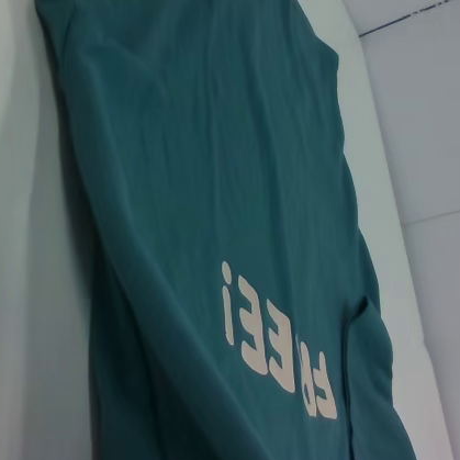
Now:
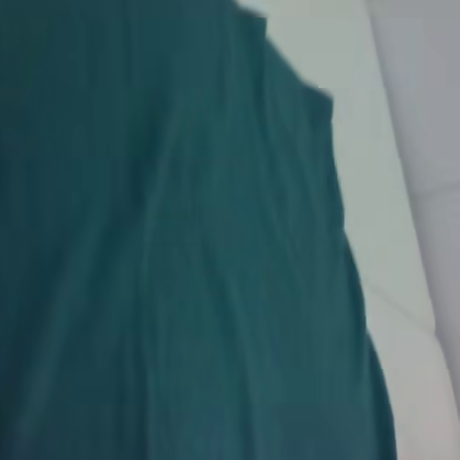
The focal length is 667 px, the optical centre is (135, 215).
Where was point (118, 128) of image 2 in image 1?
[203, 89]
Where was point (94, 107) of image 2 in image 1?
[188, 66]
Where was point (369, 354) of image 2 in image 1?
[381, 336]
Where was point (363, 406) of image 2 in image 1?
[379, 378]
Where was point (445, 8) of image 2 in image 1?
[431, 59]
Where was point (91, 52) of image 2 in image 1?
[184, 23]
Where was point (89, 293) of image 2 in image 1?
[192, 209]
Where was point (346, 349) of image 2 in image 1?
[362, 328]
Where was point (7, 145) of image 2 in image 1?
[138, 74]
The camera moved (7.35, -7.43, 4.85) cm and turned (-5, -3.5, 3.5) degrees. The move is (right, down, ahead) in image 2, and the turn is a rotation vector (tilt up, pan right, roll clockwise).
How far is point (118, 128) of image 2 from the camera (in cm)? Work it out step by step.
Match in image 1: (203, 89)
Lens distortion: small
With the camera's turn undone = (203, 89) rotated by (5, 3.5, -3.5) degrees = (236, 21)
Disparity in x = 236 - 118 = 118 px
Pixels from centre = 236 - 135 = 101 px
Depth = (focal length · move right - pixels from centre · move ahead) / disparity = (667 · 7.35 - 101 · 4.85) / 118 = (4902.45 - 489.85) / 118 = 4412.6 / 118 = 37.4 cm
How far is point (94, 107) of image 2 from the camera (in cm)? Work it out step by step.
Match in image 1: (188, 66)
Lens distortion: small
With the camera's turn undone = (188, 66) rotated by (5, 3.5, -3.5) degrees = (220, -2)
Disparity in x = 220 - 94 = 126 px
Pixels from centre = 220 - 135 = 85 px
Depth = (focal length · move right - pixels from centre · move ahead) / disparity = (667 · 7.35 - 85 · 4.85) / 126 = (4902.45 - 412.25) / 126 = 4490.2 / 126 = 35.6 cm
